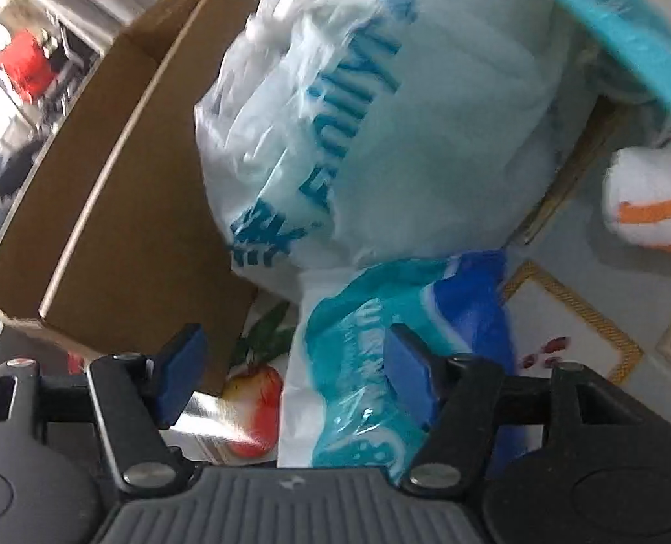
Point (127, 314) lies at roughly 22.4 centimetres from the camera.
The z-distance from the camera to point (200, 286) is 25.7 centimetres.
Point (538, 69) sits 15.3 centimetres from the camera.
